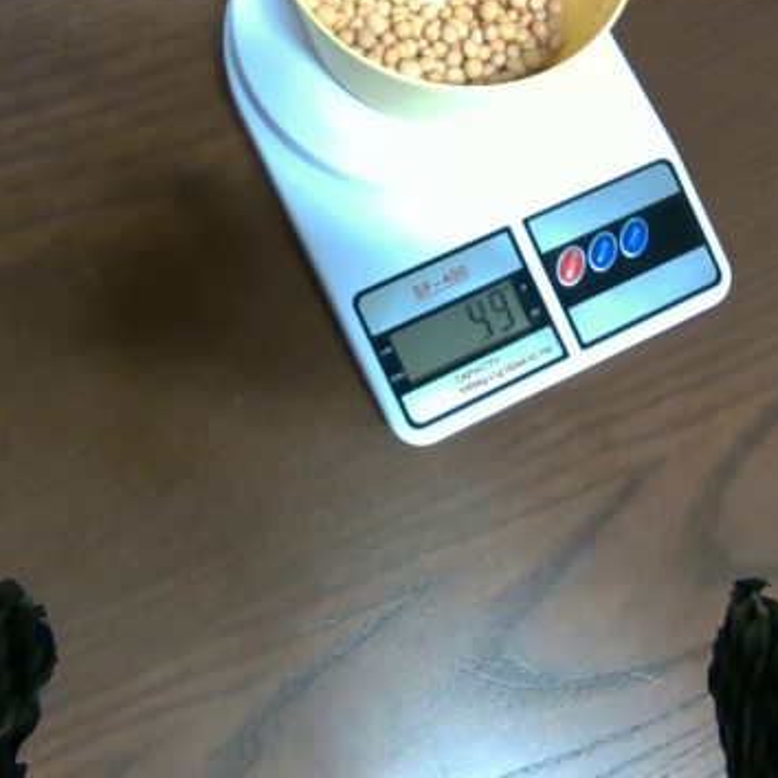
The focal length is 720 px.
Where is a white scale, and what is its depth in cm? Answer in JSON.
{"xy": [508, 238], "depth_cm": 27.3}
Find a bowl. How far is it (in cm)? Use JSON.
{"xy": [401, 95], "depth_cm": 22.7}
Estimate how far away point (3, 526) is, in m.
0.261
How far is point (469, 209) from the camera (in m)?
0.272
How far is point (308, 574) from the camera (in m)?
0.267
